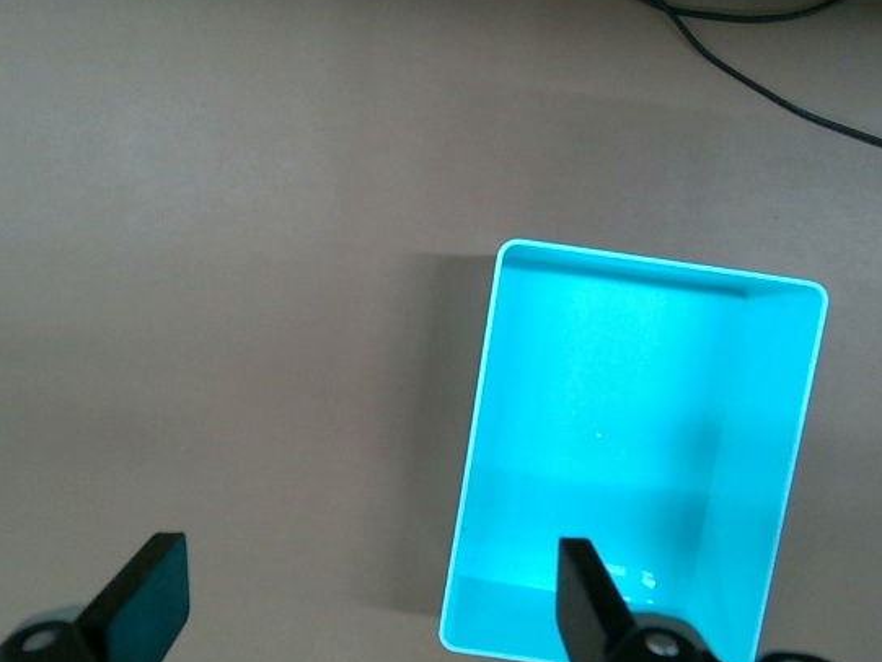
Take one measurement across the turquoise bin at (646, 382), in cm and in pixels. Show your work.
Actual size: about 24.8 cm
Opposite edges: (470, 441), (787, 490)
Apparent size = sqrt((787 - 470)^2 + (490 - 441)^2) = 321 px
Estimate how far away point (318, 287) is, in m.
0.552
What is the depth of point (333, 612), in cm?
57.7
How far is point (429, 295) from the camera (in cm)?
54.9
